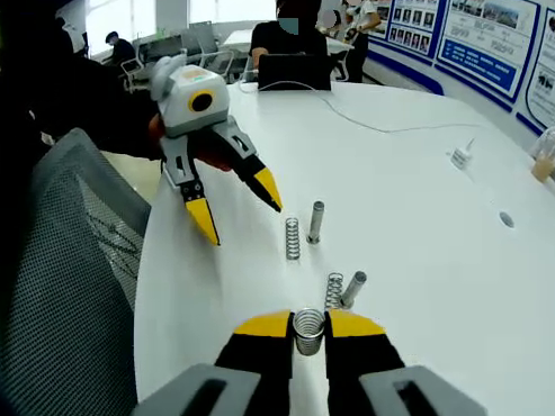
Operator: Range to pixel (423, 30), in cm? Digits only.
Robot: 192.0
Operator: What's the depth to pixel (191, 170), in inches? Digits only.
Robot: 9.2
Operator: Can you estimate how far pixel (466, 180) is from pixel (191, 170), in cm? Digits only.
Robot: 48.8
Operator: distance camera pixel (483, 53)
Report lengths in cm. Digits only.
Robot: 122.3
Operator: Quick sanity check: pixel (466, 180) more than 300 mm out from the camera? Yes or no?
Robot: yes
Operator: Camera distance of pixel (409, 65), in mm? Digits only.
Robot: 2455
